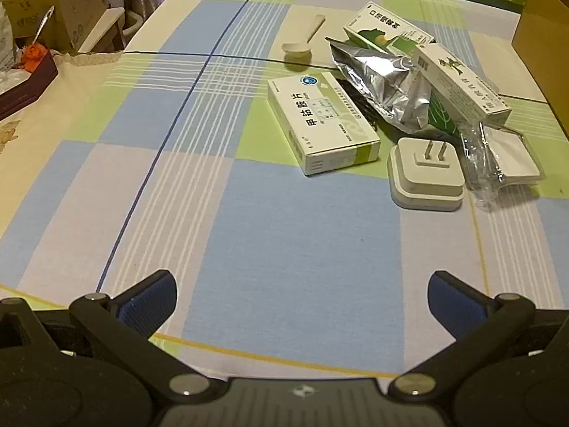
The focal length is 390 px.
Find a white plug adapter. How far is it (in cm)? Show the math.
Location: (427, 172)
Edges: (424, 210), (428, 140)
Span in the image = √((428 − 424)² + (210 − 140)²) = 70 px
Actual span ≈ 6.1 cm
Depth = focal length × actual span ÷ span in the image = 390 × 6.1 ÷ 70 = 34.0 cm
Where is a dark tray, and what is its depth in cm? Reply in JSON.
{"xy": [18, 98], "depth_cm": 78.3}
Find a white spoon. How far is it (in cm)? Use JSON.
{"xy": [297, 49], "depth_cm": 44.6}
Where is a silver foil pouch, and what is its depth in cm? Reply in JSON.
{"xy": [383, 81], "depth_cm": 39.0}
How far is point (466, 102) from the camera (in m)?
0.354
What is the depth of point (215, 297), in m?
0.258
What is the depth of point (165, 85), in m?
0.420
